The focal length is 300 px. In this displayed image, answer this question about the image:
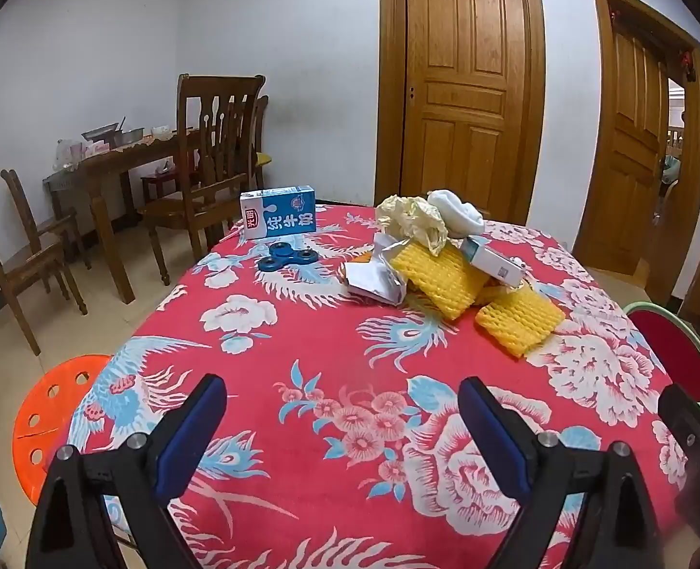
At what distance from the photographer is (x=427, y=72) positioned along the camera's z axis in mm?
1561

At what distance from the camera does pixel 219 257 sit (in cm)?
36.6

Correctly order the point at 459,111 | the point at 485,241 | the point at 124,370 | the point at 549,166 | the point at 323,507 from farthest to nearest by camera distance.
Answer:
the point at 459,111
the point at 549,166
the point at 485,241
the point at 124,370
the point at 323,507

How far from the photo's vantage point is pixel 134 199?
2.10m

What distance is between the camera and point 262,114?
6.176 feet

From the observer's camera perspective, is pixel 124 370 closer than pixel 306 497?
No

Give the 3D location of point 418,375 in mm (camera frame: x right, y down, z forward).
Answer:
(50, 66, 208)

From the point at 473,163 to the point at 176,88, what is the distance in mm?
2747

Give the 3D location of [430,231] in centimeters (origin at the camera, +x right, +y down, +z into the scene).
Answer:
(7.6, -5.0, 27.1)

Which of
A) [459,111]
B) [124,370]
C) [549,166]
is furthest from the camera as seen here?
[459,111]

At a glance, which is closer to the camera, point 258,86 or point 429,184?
point 258,86

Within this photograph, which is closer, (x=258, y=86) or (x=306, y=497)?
(x=306, y=497)

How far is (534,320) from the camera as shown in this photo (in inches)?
9.08

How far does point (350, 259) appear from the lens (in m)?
0.36

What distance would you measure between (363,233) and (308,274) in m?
0.14

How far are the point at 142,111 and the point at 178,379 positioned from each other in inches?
114.83

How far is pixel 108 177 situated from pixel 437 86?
1.95 m

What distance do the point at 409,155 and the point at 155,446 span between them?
2142 mm

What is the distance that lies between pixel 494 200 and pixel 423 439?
195.6 centimetres

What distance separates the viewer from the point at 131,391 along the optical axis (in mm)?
177

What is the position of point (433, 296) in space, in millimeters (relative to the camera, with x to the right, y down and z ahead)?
(71, 10, 247)

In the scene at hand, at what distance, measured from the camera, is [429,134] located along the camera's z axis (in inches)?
70.18

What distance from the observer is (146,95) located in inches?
71.27
